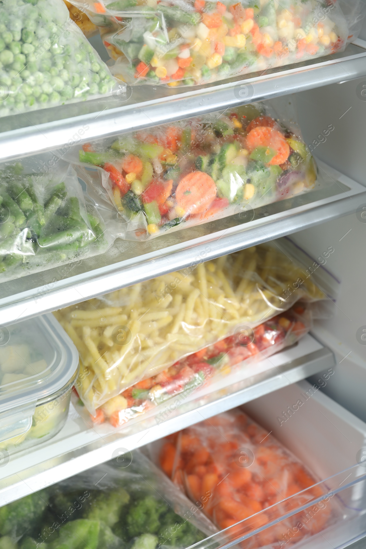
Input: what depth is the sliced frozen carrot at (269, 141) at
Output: 0.634 metres
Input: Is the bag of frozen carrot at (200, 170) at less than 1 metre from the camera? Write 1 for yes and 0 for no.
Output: 1
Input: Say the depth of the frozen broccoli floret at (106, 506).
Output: 0.719 metres
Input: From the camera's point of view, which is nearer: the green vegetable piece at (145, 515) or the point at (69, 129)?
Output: the point at (69, 129)
